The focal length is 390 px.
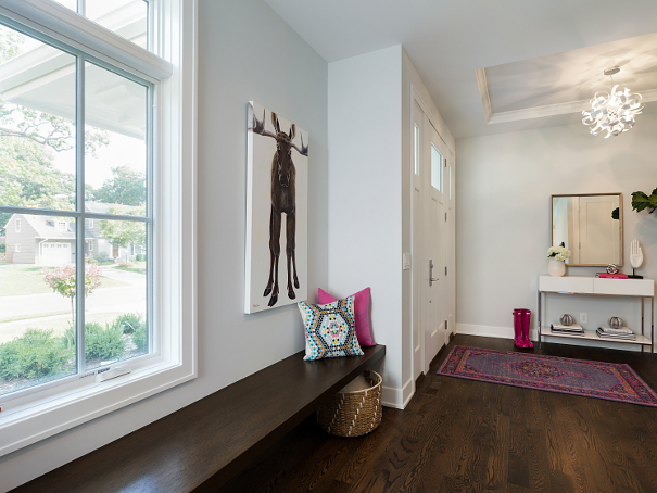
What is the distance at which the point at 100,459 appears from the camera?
130 cm

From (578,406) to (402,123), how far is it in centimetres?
232

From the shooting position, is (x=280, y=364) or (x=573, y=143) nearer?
(x=280, y=364)

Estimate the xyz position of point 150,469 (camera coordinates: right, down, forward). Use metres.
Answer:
(-0.57, 0.72, 1.25)

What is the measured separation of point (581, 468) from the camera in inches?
76.7

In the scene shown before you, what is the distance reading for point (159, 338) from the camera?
1.68 m

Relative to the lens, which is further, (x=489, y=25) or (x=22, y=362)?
(x=489, y=25)

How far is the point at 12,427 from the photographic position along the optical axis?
1125 millimetres

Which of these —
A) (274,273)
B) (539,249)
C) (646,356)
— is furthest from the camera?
(539,249)

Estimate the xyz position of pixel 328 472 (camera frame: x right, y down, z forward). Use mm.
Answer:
(0, 1108, 1890)

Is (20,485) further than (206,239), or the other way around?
(206,239)

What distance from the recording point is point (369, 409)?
2235 millimetres

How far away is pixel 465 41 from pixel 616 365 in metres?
3.19

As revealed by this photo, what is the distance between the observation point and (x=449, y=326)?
178 inches

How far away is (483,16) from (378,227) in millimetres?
1434

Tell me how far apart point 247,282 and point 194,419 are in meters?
0.70

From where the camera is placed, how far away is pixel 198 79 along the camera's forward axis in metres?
1.75

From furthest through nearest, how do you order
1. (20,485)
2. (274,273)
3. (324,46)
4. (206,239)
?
1. (324,46)
2. (274,273)
3. (206,239)
4. (20,485)

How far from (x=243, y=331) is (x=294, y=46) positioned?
1.82m

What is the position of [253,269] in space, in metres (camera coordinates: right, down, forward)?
(-0.40, 0.13, 2.08)

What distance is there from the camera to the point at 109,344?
4.92ft

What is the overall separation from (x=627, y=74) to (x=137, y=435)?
4.50 meters

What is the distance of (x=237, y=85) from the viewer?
2004 mm
